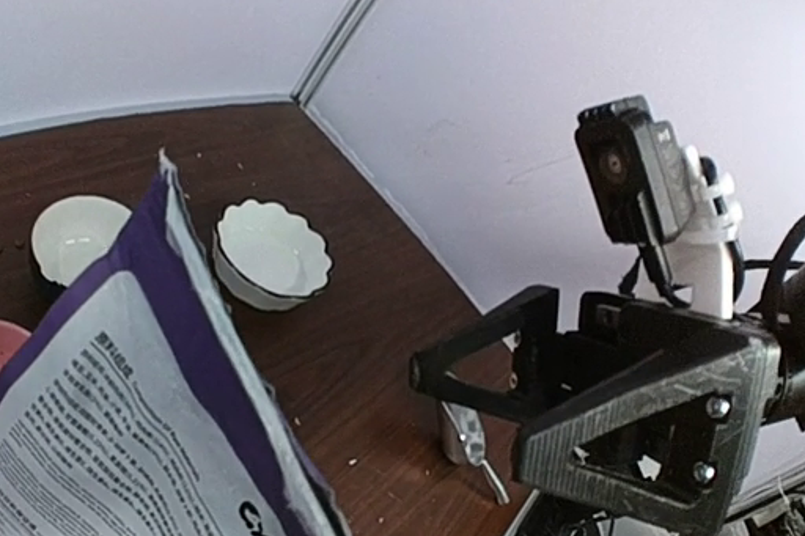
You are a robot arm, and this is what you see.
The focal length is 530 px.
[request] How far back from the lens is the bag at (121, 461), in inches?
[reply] 7.3 in
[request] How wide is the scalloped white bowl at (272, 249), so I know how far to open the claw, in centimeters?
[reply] 13.2 cm
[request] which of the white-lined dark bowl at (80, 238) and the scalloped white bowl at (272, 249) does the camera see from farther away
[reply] the scalloped white bowl
